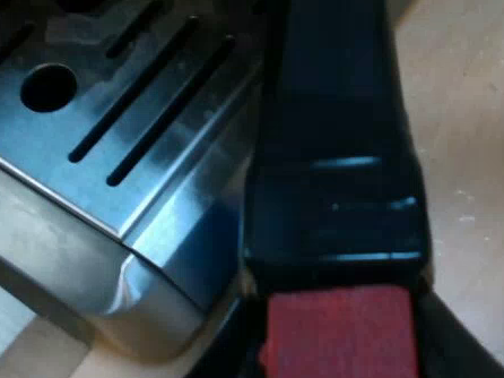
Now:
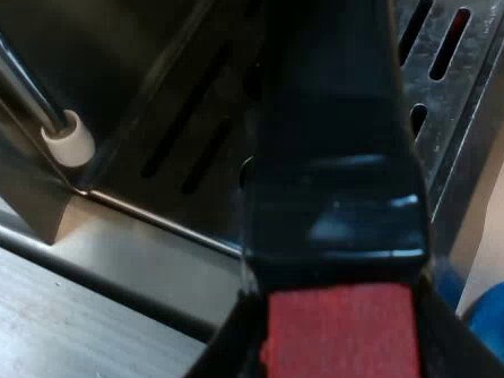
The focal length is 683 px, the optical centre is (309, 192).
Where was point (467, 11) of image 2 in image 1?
out of view
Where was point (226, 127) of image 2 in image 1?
[25, 33]
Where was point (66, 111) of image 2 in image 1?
out of view
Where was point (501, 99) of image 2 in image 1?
hidden
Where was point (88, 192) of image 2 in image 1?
out of view
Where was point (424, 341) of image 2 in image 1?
on the gripper
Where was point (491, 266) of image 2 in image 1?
hidden
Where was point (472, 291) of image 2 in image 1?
hidden
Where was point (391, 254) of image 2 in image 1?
moved
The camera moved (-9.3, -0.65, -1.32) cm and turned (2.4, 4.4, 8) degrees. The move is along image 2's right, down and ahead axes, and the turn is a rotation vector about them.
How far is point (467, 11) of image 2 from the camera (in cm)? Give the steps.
Same point in image 1: out of view, so can't triangulate
Estimated depth: about 27.1 cm
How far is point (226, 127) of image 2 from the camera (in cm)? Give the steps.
Same point in image 1: (25, 33)
Lens distortion: small
Corrected for the turn = (25, 33) rotated by (-2.4, -4.4, -8) degrees = (-54, 103)
Disparity in x = -54 - 226 = -280 px
Pixels from centre = -54 - 309 = -363 px
Depth = (focal length * move right - pixels from centre * move ahead) / disparity = (683 * (-9.3) - (-363) * (-1.32)) / (-280) = (-6351.9 - 479.16) / (-280) = -6831.06 / (-280) = 24.4 cm
